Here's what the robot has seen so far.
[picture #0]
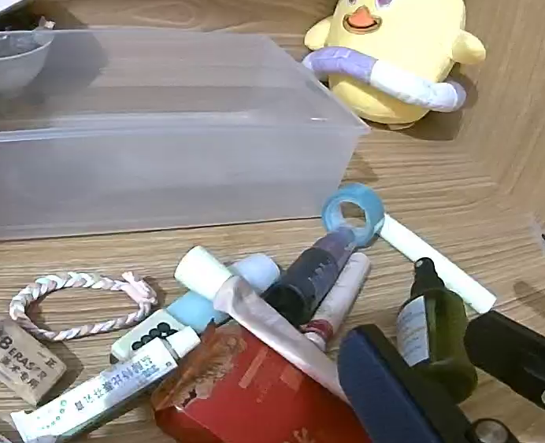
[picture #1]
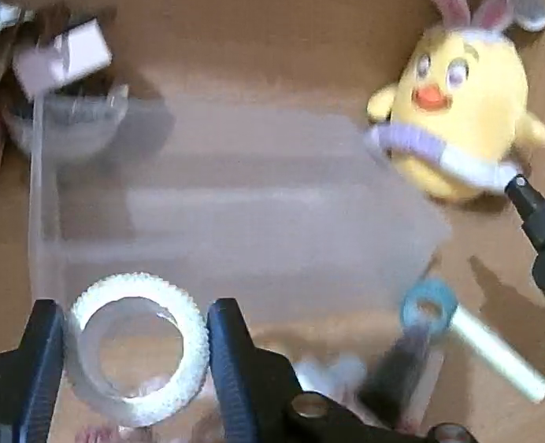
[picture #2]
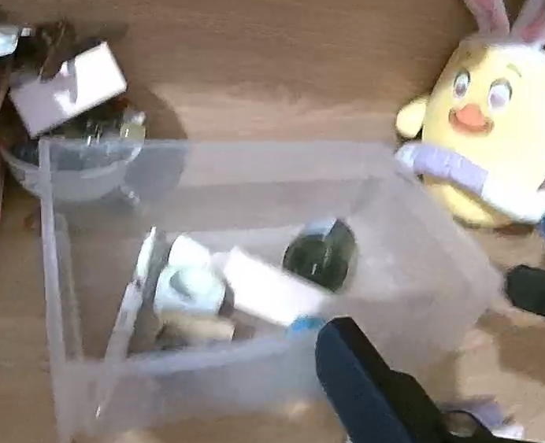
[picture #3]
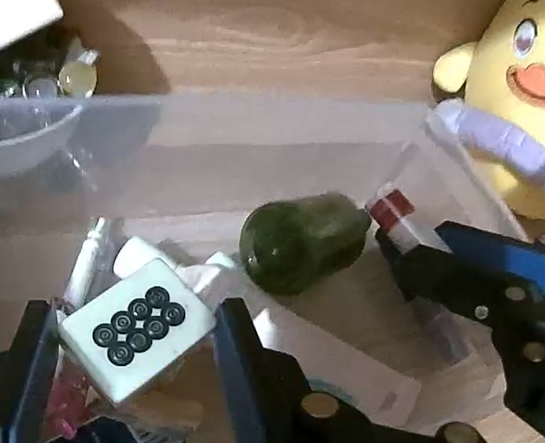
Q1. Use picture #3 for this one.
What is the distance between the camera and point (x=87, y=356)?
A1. 10.5 cm

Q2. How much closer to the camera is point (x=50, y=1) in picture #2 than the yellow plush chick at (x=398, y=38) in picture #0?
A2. 10.9 cm

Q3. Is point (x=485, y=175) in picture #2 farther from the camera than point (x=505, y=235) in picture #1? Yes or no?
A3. no

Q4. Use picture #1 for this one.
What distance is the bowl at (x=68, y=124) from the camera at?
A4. 32.1 cm

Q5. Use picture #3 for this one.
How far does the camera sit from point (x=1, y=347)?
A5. 17.4 cm

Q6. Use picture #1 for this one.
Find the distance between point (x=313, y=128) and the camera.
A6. 40.9 cm

